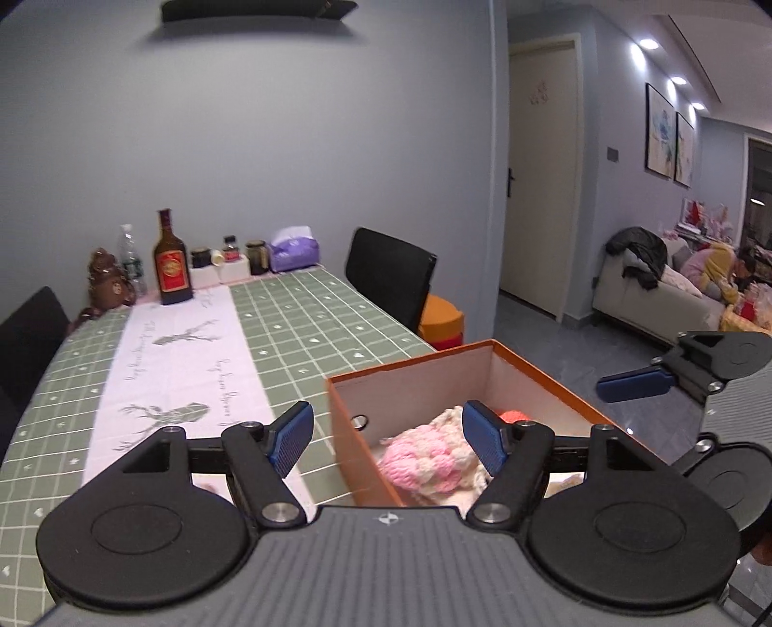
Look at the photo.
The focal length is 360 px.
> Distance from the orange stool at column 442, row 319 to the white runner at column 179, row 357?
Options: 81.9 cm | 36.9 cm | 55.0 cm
81.9 cm
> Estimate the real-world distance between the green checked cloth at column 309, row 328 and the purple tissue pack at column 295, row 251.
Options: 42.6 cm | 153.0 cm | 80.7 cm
42.6 cm
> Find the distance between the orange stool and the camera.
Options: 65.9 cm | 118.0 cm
118.0 cm
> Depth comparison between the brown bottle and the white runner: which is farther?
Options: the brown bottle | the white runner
the brown bottle
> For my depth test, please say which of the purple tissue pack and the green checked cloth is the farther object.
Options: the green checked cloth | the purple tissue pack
the purple tissue pack
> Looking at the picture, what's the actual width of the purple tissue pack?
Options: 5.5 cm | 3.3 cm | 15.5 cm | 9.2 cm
15.5 cm
